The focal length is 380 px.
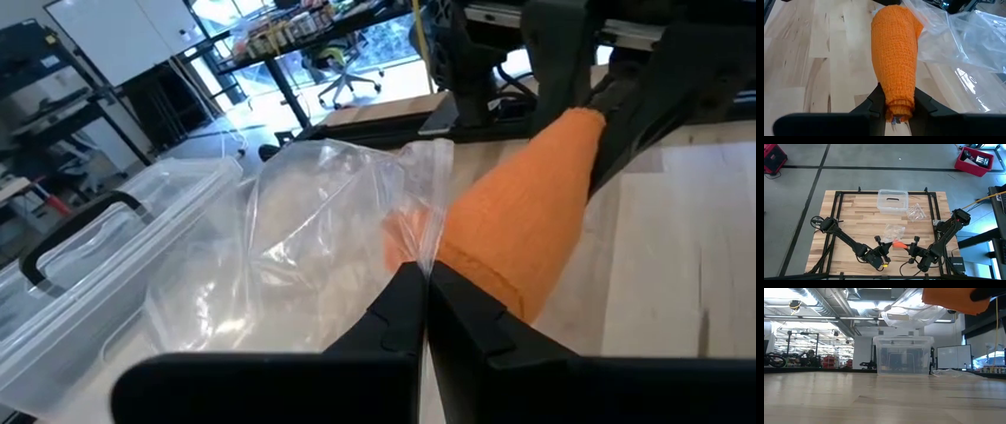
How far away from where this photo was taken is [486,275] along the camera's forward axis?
0.330ft

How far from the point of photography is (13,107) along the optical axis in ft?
9.331

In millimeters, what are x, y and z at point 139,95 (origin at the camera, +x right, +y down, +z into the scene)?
(-2476, -1235, 3881)

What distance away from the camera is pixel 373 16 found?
1765mm

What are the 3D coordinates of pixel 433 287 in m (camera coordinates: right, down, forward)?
(0.012, 0.017, 0.089)

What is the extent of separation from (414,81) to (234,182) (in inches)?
118.65

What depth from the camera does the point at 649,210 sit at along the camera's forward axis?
1.068ft

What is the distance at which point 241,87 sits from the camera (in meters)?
4.319

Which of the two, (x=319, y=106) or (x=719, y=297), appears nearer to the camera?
(x=719, y=297)

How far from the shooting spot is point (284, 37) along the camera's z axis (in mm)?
2111

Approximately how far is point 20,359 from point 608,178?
0.367 meters

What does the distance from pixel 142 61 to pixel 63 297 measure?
14.452ft

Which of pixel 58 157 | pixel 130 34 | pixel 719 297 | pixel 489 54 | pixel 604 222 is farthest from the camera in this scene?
pixel 130 34

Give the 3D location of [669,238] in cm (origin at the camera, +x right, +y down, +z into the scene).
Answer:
(22.8, 1.8, 29.8)

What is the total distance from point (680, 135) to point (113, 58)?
4.560 m

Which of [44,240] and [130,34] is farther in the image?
[130,34]

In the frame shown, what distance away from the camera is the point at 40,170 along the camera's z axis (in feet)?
10.243

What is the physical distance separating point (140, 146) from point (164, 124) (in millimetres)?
436

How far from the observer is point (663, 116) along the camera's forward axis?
14.7 cm

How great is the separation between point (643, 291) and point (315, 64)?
11.224 ft

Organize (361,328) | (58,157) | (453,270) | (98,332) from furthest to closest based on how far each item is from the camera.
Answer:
(58,157), (98,332), (453,270), (361,328)

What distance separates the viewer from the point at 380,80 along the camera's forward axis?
3.501 m
